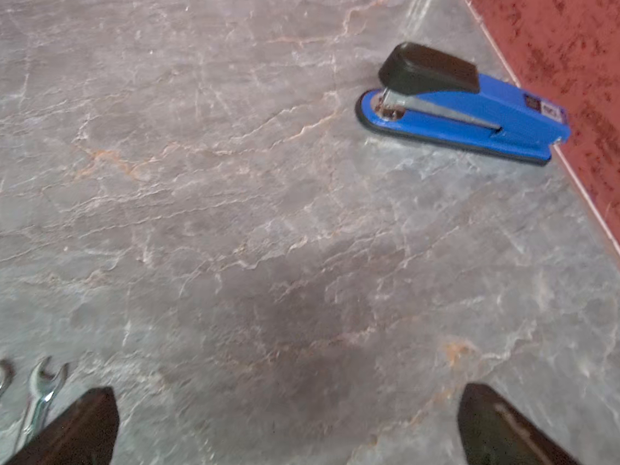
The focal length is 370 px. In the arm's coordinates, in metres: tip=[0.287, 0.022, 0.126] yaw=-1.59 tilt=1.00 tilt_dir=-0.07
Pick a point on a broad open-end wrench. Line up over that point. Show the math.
Broad open-end wrench: pixel (46, 384)
Going straight down, the gripper lands at: (268, 423)
Offset right in the picture ~ -0.115 m
Offset up in the picture ~ 0.016 m
Picture right, in the arm's axes = (cos(yaw), sin(yaw)) = (cos(-1.59), sin(-1.59)) = (-0.019, -1.000)
Picture up, in the arm's axes = (-sin(yaw), cos(yaw)) = (1.000, -0.019)
Move = offset right * picture right + offset up * picture up = -0.115 * (-0.019, -1.000) + 0.016 * (1.000, -0.019) = (0.018, 0.115) m
Target = tip + move = (0.287, 0.022) + (0.018, 0.115) = (0.305, 0.137) m
Distance to move = sqrt(0.018**2 + 0.115**2) = 0.116 m
Already lined up (within 0.02 m)? 0.116 >= 0.02, so no
